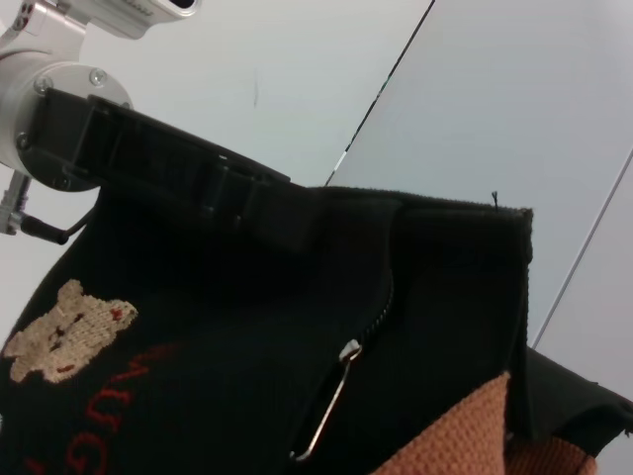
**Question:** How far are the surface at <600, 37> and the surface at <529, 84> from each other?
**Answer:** About 8.4 cm.

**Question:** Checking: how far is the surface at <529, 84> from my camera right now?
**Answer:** About 68.7 cm.

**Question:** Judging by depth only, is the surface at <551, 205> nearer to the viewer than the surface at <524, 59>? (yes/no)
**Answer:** Yes.

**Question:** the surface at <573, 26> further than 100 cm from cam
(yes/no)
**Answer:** No.

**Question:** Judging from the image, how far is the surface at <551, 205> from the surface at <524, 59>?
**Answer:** About 20.6 cm.

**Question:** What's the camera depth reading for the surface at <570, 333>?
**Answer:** About 53.8 cm.

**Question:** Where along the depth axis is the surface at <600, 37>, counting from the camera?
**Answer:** About 64.7 cm.

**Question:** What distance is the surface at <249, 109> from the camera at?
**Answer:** About 77.2 cm.

